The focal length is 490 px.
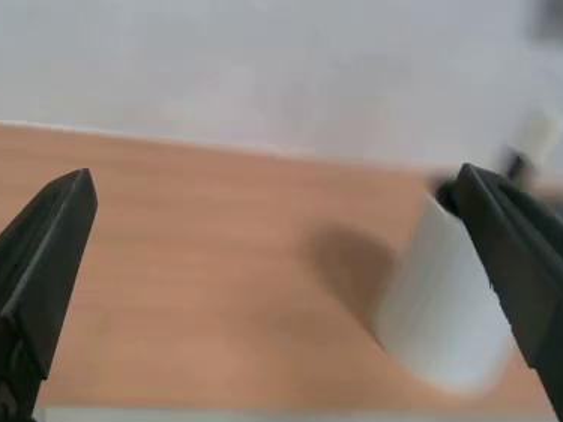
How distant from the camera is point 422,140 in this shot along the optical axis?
110.8 cm

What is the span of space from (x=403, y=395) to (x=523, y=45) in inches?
31.26

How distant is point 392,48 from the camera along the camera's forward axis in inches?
38.27

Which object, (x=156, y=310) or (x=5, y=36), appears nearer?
(x=156, y=310)

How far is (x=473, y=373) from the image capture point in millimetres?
566

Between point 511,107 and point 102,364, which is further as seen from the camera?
point 511,107

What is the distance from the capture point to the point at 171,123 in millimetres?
977

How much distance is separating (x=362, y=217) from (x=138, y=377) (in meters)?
0.507

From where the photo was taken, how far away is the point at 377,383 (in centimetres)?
56.5

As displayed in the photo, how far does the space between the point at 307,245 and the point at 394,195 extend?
293mm

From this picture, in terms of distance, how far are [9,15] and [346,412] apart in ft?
2.713

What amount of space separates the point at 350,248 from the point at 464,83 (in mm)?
496

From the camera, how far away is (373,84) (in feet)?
3.308

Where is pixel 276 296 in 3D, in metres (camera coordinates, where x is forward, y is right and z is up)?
(0.651, -0.008, -0.113)

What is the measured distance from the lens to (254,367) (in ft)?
1.783

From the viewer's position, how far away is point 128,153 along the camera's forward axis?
2.938 feet

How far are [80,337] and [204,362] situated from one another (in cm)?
14.0

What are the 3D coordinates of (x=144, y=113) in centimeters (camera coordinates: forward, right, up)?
(95.4, -27.4, 19.4)

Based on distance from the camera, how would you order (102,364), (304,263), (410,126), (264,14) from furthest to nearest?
(410,126), (264,14), (304,263), (102,364)

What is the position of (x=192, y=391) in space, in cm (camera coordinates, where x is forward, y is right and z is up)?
(49.9, -9.2, -18.6)

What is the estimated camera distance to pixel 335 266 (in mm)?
736

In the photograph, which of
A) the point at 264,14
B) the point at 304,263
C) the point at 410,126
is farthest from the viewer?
the point at 410,126
